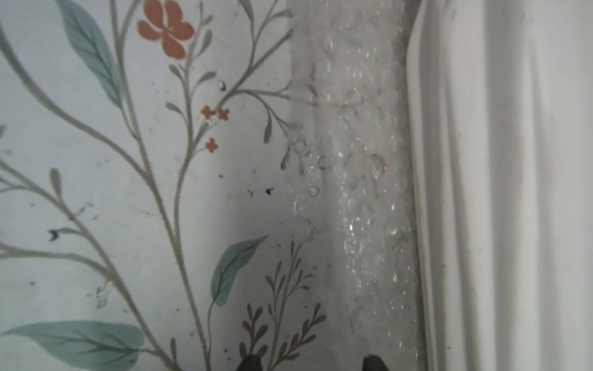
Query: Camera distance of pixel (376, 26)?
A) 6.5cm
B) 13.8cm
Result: B
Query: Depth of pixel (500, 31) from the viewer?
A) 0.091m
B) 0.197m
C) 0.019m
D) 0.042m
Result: A
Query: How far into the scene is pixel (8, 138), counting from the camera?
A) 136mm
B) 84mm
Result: B
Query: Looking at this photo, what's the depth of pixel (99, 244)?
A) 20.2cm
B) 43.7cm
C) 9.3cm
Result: C
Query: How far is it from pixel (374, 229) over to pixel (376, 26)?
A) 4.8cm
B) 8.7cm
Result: B
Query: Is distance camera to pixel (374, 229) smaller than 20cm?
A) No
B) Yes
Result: B
